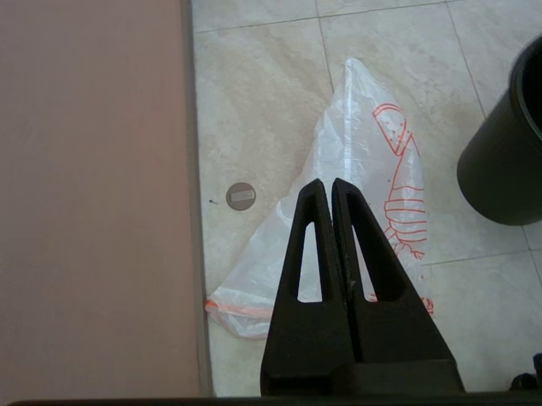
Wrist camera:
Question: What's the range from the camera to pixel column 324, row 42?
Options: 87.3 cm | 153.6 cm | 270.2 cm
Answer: 87.3 cm

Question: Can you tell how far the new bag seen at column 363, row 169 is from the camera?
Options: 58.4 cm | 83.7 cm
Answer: 58.4 cm

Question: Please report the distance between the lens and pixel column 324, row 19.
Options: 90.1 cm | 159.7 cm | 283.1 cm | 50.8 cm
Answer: 90.1 cm

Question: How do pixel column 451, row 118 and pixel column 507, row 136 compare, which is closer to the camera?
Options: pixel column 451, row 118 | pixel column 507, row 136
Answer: pixel column 507, row 136

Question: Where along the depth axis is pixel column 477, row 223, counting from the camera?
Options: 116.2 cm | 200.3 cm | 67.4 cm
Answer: 67.4 cm

